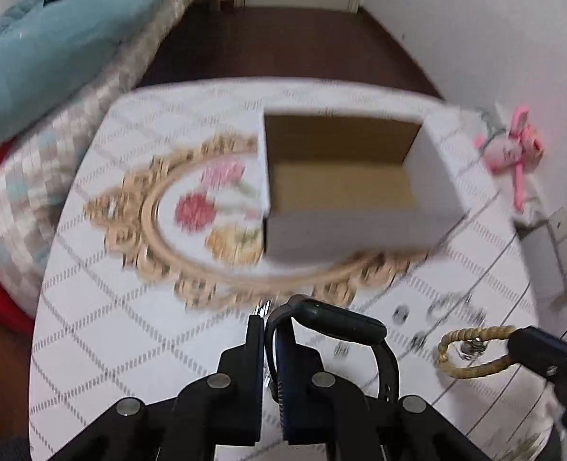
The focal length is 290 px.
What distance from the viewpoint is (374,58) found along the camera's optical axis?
1.348 metres

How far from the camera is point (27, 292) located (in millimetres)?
258

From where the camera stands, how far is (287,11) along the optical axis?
65.41 inches

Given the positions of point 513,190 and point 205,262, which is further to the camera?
point 513,190

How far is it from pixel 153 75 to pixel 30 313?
124.0cm

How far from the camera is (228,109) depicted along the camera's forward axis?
359 millimetres

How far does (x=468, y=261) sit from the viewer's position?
10.71 inches

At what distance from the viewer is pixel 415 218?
222 millimetres

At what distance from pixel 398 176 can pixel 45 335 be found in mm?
414

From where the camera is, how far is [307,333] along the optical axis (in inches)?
8.99

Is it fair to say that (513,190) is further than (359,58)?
No

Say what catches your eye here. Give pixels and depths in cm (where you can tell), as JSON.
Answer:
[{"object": "blue blanket", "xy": [3, 80]}, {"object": "open white cardboard box", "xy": [355, 180], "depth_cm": 30.8}, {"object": "black smartwatch", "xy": [341, 328]}, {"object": "ornate gold-framed floral tray", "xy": [188, 218], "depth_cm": 27.4}]

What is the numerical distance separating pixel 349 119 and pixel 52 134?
39.9 centimetres

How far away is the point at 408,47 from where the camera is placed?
126.9cm

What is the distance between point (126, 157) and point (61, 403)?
0.928 ft

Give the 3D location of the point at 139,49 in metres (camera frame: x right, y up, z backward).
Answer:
(-0.303, 0.398, -0.489)

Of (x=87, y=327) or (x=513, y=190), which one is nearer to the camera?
(x=87, y=327)

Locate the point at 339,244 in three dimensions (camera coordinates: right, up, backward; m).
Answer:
(0.049, -0.012, -0.255)
